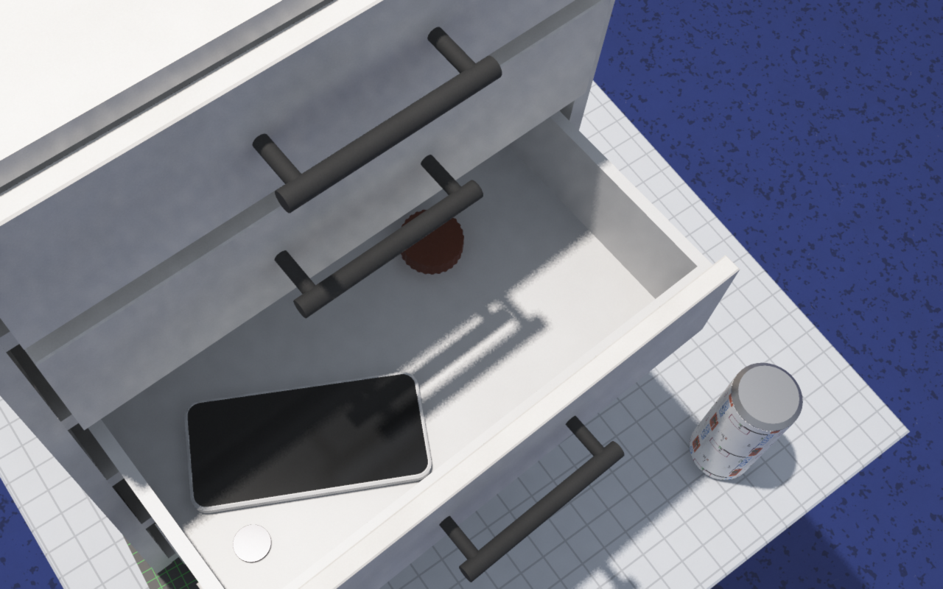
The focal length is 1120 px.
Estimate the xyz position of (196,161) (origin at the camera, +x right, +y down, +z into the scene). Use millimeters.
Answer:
(-111, -54, 454)

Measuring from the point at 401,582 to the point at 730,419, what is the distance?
0.926ft

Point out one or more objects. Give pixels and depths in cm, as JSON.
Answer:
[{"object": "cap", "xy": [435, 248], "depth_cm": 73.0}, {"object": "coin", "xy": [252, 543], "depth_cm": 65.0}]

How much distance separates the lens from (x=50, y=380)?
1.663 feet

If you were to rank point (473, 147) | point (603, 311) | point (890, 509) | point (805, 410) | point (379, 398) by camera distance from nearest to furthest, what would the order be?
point (473, 147) → point (379, 398) → point (603, 311) → point (805, 410) → point (890, 509)

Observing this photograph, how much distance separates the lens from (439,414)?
69.4 cm

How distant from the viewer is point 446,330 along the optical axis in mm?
719

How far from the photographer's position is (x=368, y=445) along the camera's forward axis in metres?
0.674

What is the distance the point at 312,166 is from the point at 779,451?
1.867 ft

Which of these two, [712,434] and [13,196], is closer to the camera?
[13,196]

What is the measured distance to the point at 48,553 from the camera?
86.4cm

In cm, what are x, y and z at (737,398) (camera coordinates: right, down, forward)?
(19.3, 7.6, 81.5)

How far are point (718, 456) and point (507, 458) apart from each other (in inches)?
12.88

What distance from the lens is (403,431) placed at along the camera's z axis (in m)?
0.679

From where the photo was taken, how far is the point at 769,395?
81.7 cm

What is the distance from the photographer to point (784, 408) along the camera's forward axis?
813 mm

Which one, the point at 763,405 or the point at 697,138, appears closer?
the point at 763,405

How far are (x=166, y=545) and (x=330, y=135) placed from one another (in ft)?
1.539
